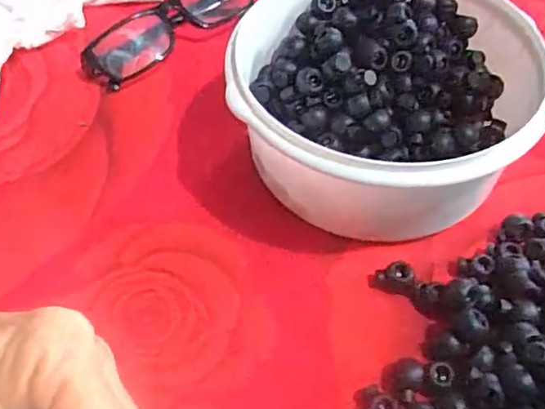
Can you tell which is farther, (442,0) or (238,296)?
(442,0)

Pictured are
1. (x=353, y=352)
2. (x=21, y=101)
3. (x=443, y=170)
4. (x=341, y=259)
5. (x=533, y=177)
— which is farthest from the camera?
(x=21, y=101)

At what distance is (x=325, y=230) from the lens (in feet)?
1.053

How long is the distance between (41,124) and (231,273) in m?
0.164

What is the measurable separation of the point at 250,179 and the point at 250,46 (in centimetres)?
7.6

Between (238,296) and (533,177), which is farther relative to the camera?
(533,177)

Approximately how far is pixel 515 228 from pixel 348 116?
0.354ft

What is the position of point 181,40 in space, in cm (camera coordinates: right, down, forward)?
(-6.6, -11.9, 42.5)

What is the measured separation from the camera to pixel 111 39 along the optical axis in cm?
41.7

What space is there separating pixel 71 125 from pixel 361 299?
0.693 feet

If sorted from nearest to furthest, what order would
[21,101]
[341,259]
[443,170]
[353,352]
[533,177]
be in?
[443,170] → [353,352] → [341,259] → [533,177] → [21,101]

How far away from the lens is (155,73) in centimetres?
40.1

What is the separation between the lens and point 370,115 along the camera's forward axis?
0.313m

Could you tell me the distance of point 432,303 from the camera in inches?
11.34

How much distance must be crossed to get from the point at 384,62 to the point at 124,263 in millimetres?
180

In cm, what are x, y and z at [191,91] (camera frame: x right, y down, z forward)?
(-5.4, -7.6, 39.2)

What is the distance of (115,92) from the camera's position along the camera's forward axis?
391 millimetres

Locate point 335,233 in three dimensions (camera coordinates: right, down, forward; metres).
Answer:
(0.034, 0.015, 0.316)

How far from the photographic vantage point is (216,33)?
1.391ft

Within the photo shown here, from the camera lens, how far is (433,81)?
327 millimetres

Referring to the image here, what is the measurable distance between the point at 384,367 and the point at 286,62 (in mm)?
175

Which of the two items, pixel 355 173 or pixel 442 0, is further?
pixel 442 0

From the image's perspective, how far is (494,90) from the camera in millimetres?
345
